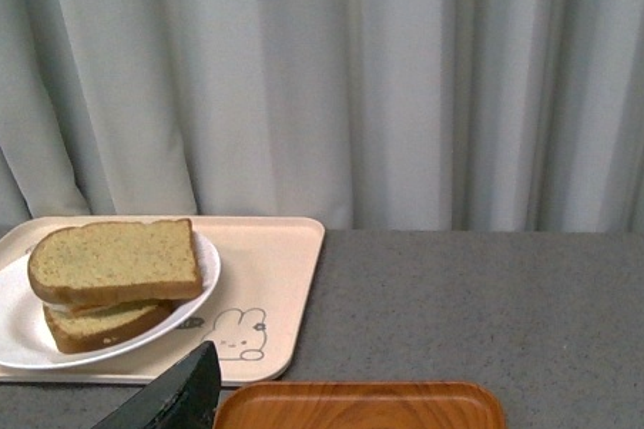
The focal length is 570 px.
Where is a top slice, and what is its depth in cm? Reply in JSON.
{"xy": [107, 262], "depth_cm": 49.8}
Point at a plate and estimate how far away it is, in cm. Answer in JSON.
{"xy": [3, 327], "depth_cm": 53.2}
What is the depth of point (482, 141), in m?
0.658
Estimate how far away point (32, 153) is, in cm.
63.5
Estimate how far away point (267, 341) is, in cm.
51.8
